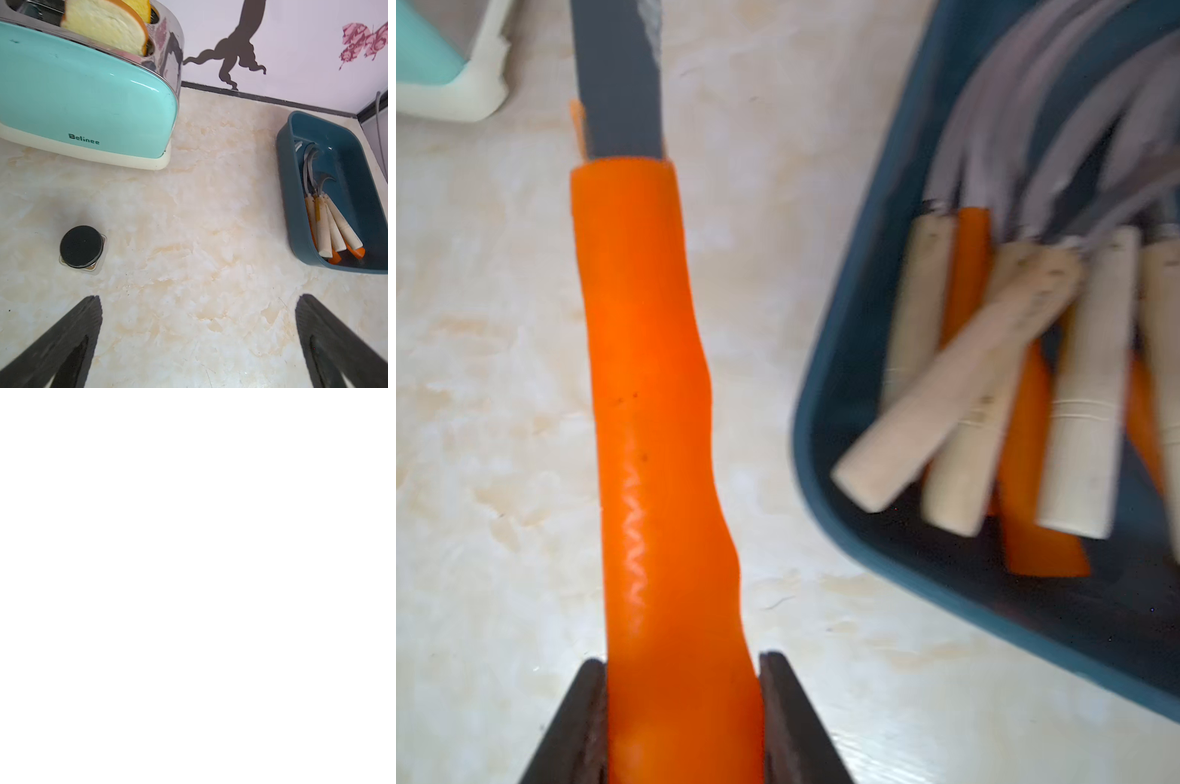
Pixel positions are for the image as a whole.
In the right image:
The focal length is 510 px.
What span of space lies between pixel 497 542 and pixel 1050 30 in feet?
1.378

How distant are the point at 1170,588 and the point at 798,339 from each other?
204 millimetres

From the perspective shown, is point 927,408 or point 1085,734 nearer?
point 927,408

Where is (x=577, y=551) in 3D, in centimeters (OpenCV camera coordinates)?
(-13.5, 9.5, 30.2)

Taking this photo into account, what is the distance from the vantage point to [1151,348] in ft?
0.849

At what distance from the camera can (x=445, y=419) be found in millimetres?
323

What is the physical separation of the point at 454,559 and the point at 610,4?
1.127 ft

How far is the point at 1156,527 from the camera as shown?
274 millimetres

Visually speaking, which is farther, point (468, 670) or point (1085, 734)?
point (468, 670)

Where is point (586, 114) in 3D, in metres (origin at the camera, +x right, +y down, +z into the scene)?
(-0.037, -0.048, 0.089)

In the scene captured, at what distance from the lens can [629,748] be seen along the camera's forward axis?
79 millimetres

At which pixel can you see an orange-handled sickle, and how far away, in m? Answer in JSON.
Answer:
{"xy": [648, 354], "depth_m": 0.085}

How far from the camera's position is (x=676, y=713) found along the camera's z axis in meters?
0.081

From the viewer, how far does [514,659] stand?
0.974 feet

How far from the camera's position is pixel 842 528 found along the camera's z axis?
8.84 inches

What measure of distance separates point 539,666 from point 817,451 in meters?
0.228

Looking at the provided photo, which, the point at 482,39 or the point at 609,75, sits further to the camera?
the point at 482,39

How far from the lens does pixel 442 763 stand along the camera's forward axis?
29.3 centimetres
